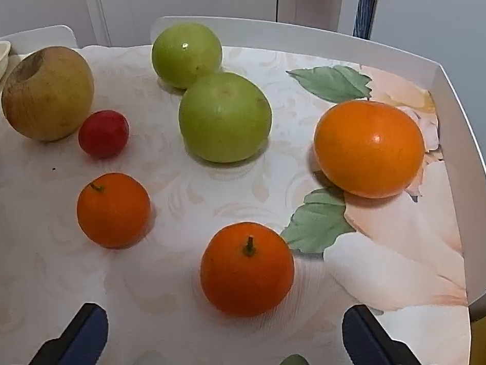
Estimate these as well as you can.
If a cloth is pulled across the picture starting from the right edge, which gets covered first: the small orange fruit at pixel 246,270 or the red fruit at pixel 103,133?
the small orange fruit
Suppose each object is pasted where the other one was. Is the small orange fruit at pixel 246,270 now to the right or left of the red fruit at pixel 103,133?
left
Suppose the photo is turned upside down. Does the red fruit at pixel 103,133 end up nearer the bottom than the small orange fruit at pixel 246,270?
yes
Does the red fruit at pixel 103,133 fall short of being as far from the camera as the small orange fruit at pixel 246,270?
no
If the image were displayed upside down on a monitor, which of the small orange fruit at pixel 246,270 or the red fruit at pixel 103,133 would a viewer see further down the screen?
the red fruit
